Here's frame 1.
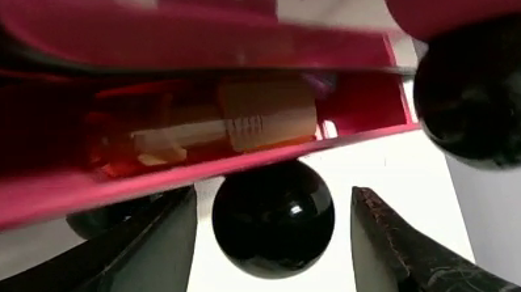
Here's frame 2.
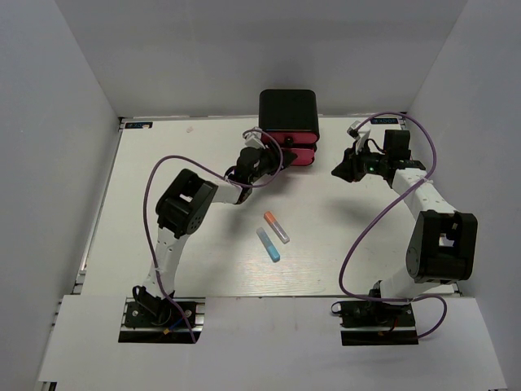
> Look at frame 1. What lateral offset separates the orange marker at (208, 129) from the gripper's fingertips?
Left by 11 mm.
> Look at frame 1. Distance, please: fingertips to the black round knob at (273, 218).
20 mm.
